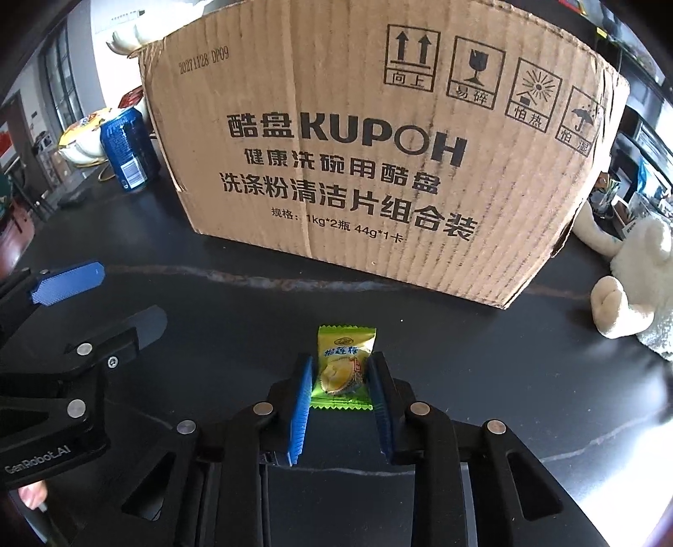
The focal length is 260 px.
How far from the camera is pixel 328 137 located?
9.0 centimetres

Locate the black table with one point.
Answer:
[484, 379]

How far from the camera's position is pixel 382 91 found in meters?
0.07

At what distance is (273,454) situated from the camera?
0.199 feet

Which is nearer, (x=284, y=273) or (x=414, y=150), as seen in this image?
(x=414, y=150)

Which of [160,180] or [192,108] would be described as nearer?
[192,108]

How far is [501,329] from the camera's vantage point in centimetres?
13.7

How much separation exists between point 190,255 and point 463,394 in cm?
20.4

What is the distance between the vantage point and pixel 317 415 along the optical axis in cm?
11.5

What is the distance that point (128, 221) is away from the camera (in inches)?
8.12

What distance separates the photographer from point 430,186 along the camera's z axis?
94 millimetres

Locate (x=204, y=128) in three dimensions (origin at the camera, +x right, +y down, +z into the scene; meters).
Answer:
(-0.068, -0.080, 0.098)

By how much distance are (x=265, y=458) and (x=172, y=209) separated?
24.4cm

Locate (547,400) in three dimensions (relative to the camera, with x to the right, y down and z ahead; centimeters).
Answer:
(12.5, 6.7, 10.9)

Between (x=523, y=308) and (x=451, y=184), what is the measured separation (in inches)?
4.41

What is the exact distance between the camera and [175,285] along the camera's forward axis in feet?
0.52

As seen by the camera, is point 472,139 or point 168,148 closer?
point 472,139

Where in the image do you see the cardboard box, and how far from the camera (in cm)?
(379,147), 8.8 cm

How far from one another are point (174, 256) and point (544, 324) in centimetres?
28.0
